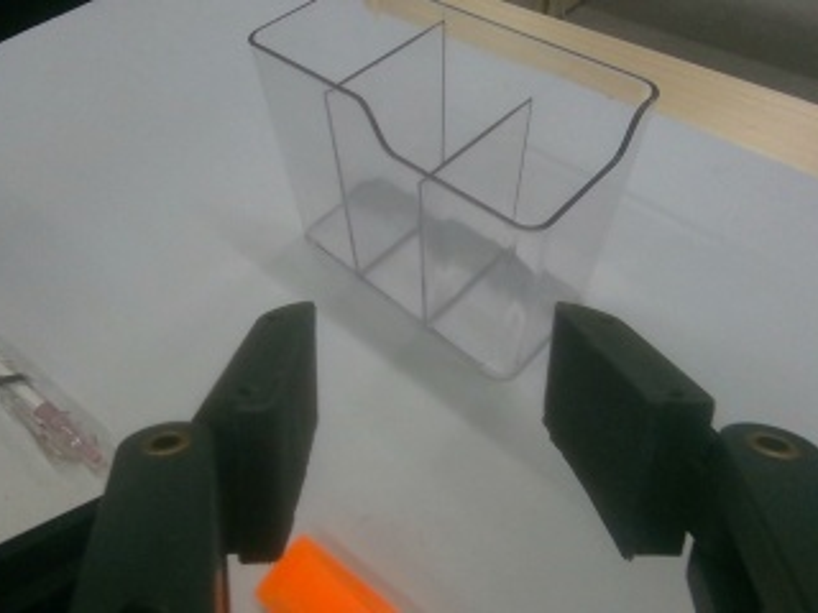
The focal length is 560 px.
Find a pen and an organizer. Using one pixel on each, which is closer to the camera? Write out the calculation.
Pen: pixel (54, 417), depth ≈ 22.6 cm
Organizer: pixel (446, 236), depth ≈ 18.2 cm
Compare the depths: 18.2 < 22.6
Closer: organizer
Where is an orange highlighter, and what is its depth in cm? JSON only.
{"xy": [310, 586], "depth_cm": 17.0}
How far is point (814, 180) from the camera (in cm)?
27.7
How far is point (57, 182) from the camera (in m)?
0.317
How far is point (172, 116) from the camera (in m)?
0.349
